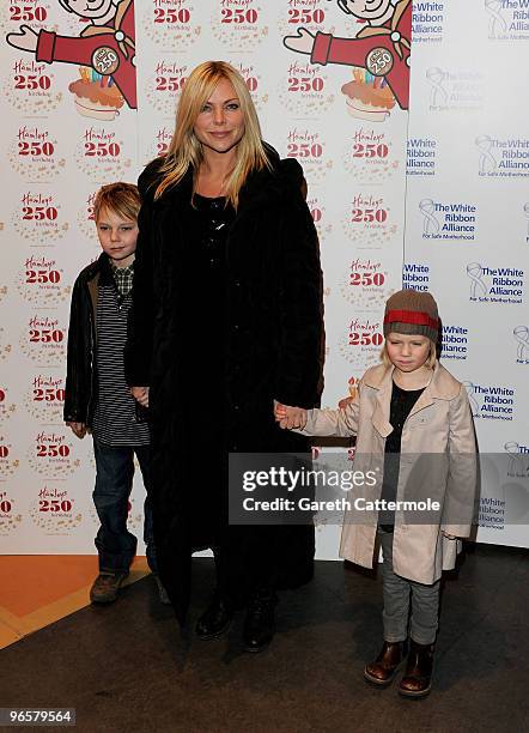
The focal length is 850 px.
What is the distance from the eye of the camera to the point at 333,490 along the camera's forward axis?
3.83 metres

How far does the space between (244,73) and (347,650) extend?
90.0 inches

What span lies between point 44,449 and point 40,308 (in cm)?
63

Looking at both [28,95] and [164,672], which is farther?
[28,95]

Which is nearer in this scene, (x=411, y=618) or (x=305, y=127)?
(x=411, y=618)

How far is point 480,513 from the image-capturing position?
3.90m

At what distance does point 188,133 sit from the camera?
9.50ft

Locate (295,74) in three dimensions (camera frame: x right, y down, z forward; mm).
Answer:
(124, -1180, 3447)

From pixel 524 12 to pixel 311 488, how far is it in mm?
2061

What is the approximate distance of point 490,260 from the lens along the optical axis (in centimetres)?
359

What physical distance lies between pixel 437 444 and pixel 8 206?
82.0 inches

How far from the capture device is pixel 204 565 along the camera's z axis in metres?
3.81

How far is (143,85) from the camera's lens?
3498 mm

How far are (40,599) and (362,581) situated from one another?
1349 mm

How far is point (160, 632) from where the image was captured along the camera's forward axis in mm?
3197

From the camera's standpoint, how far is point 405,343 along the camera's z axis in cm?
270

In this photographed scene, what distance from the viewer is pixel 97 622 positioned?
3287mm

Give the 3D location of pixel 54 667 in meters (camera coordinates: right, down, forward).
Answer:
(-0.73, 1.05, 2.97)

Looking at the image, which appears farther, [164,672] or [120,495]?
[120,495]

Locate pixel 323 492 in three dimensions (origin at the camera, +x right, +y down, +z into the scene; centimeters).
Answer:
(27, 57, 385)

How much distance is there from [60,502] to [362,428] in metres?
1.65
